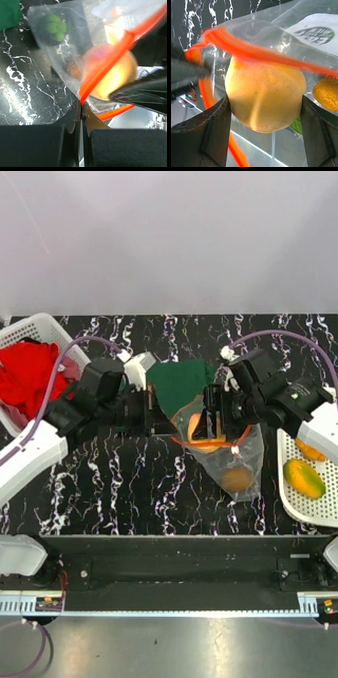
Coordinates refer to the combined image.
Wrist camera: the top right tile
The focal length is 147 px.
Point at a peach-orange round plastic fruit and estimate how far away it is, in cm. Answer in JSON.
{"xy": [267, 77], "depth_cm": 11.4}
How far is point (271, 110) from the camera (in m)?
0.114
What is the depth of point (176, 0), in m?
0.430
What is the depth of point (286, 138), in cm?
40.3
